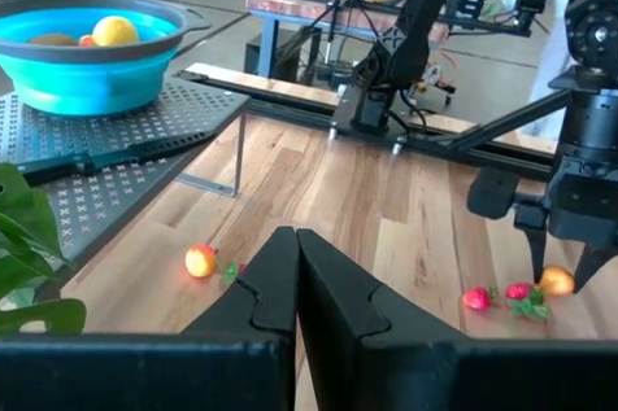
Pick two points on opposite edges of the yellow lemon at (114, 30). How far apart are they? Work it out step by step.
Actual size ≈ 4.2 cm
Endpoints: (92, 33), (136, 28)
Size in pixels = sqrt((136 - 92)^2 + (33 - 28)^2) = 44 px
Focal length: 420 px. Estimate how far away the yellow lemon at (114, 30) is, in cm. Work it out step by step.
Distance = focal length * actual size / size in pixels = 420 * 4.2 / 44 = 40.1 cm
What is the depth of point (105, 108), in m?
0.389
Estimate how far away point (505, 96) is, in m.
3.127
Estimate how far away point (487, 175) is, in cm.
45.6
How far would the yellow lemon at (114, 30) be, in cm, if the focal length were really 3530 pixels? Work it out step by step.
Distance = focal length * actual size / size in pixels = 3530 * 4.2 / 44 = 337.0 cm
